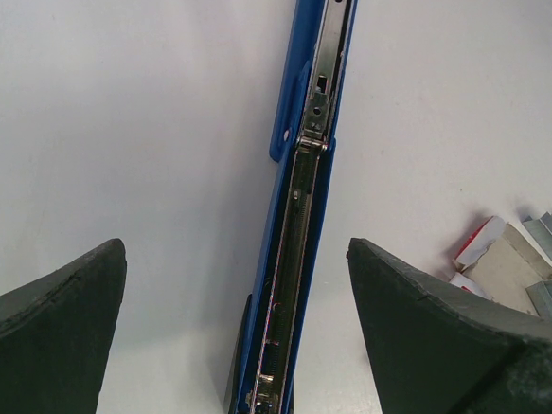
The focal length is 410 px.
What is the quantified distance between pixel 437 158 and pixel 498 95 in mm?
65

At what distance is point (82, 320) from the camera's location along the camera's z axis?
0.10m

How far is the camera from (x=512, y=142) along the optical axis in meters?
0.26

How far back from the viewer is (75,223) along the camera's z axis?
0.628 ft

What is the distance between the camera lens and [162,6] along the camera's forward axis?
22.7 cm

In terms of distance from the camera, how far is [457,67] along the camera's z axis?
265 millimetres

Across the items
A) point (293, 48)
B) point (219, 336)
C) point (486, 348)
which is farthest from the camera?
point (293, 48)

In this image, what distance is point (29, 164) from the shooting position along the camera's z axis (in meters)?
0.19

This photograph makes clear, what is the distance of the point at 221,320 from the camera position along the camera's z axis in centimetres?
19.8

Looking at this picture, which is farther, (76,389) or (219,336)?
(219,336)

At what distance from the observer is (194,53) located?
225 mm

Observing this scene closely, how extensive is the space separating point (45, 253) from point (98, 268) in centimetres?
8.9

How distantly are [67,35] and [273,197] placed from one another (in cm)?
14.1

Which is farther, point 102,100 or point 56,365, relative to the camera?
point 102,100

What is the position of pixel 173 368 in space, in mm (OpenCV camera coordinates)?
(-48, 75, 189)

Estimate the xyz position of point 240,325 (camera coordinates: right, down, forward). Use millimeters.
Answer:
(-18, 58, 200)

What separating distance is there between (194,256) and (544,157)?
8.80 inches

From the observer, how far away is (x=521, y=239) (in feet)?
0.80

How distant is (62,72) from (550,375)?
0.23m

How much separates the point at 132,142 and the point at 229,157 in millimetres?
51

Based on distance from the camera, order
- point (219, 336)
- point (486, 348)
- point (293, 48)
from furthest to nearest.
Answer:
point (293, 48)
point (219, 336)
point (486, 348)

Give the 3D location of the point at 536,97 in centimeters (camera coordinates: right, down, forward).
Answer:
(16.7, -7.1, 27.4)

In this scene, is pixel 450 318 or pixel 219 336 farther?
pixel 219 336
